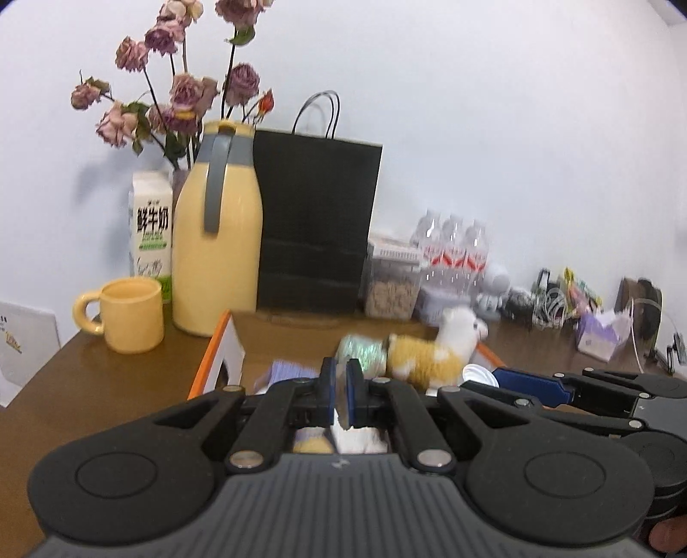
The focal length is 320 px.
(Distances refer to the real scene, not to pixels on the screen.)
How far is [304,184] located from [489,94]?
0.53 m

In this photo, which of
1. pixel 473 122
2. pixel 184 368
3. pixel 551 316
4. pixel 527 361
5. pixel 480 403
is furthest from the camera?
pixel 551 316

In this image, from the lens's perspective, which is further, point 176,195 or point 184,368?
point 176,195

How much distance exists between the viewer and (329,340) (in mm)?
418

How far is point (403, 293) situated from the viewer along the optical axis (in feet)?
2.02

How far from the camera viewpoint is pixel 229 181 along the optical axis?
0.41 m

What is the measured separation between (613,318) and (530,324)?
232 mm

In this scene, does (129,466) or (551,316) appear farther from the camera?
(551,316)

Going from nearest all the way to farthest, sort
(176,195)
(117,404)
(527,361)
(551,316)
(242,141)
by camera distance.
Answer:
1. (117,404)
2. (242,141)
3. (176,195)
4. (527,361)
5. (551,316)

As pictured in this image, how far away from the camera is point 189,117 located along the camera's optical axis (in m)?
0.40

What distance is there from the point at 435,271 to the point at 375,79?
0.45 m

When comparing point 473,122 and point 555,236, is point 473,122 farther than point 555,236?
No

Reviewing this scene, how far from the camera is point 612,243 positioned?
0.82 meters

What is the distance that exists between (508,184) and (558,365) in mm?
461

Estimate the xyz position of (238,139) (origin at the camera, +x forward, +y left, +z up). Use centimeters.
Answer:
(40.1, 14.5, 20.7)

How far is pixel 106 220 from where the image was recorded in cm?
59.6

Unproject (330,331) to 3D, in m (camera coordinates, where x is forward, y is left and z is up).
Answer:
(0.413, 0.014, -0.057)

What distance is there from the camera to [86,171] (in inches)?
21.67

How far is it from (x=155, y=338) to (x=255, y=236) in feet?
0.68

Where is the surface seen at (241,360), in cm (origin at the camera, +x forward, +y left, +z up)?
(38.5, 12.7, -9.3)

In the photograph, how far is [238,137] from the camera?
40.1cm

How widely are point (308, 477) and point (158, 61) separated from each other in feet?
2.66

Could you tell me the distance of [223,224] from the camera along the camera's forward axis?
405 mm
